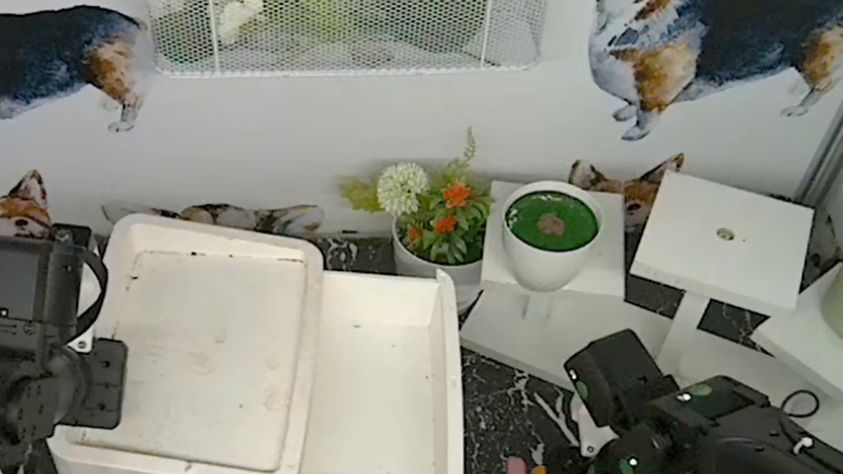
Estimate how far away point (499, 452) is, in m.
1.030
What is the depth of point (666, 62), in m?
1.091
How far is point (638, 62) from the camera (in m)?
1.092
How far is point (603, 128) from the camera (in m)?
1.133
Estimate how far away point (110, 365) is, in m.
0.688
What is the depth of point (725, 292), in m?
0.876
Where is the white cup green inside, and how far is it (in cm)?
(549, 230), 92.6 cm
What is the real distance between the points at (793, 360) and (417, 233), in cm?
41.1
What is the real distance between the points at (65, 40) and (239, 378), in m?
0.492
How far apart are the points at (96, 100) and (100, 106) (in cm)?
1.4
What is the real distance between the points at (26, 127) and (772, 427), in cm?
89.2
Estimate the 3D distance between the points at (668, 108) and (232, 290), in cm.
62.3
